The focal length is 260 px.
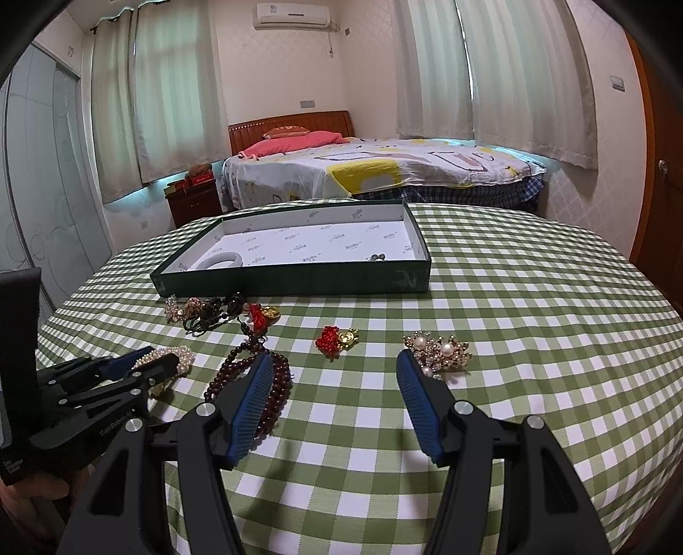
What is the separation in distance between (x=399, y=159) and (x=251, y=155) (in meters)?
1.643

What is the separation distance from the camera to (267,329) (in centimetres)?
22.4

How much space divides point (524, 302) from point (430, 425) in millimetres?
212

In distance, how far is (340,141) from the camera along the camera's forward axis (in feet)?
6.916

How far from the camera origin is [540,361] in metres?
0.149

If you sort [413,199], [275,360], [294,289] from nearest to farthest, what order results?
[275,360] → [294,289] → [413,199]

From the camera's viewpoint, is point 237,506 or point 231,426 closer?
point 231,426

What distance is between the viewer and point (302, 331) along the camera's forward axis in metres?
0.218

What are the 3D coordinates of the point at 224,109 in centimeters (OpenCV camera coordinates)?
(-100.1, -170.4, 183.2)

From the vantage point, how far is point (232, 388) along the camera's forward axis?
0.284 ft

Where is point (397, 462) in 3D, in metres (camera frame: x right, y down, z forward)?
(0.035, 0.091, 0.117)

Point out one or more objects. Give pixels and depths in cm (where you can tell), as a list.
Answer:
- dark red bead strand (280, 384)
- green tray (298, 281): 25.1 cm
- bed (384, 170): 64.5 cm

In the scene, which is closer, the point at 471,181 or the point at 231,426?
the point at 231,426

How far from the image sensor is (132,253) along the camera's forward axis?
502 millimetres

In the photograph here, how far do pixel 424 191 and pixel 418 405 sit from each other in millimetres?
785

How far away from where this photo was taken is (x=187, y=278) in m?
0.267

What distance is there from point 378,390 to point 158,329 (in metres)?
0.236

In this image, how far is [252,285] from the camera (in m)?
0.261
